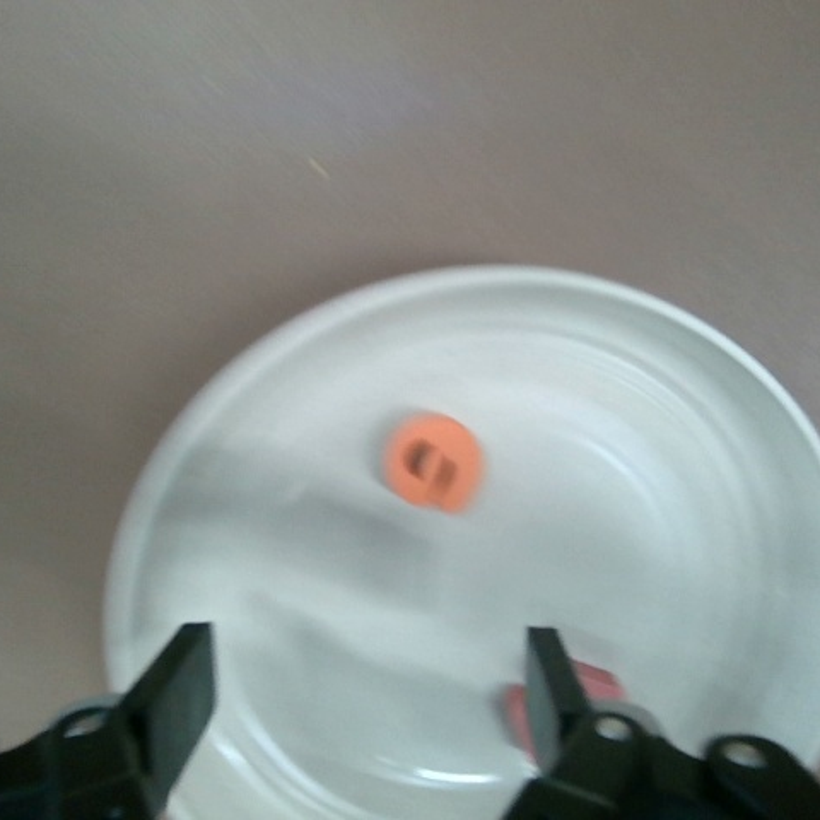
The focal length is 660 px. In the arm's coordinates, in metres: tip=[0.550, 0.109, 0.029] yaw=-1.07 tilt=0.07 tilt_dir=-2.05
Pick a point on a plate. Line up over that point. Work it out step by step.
Plate: at (658, 513)
Going straight down, the gripper lands at: (375, 602)
Gap right in the picture ≈ 0.081 m
Gap up in the picture ≈ 0.025 m
Picture right, in the arm's axes = (cos(yaw), sin(yaw)) = (cos(-1.07), sin(-1.07)) = (0.480, -0.877)
Picture up, in the arm's axes = (-sin(yaw), cos(yaw)) = (0.877, 0.480)
Move = gap right * picture right + gap up * picture up = 0.081 * (0.480, -0.877) + 0.025 * (0.877, 0.480) = (0.061, -0.059) m
Target = tip + move = (0.550, 0.109) + (0.061, -0.059) = (0.611, 0.050) m
Length of the move = sqrt(0.061^2 + (-0.059)^2) = 0.085 m
Lined up before the move (within 0.02 m)? 0.085 >= 0.02, so no
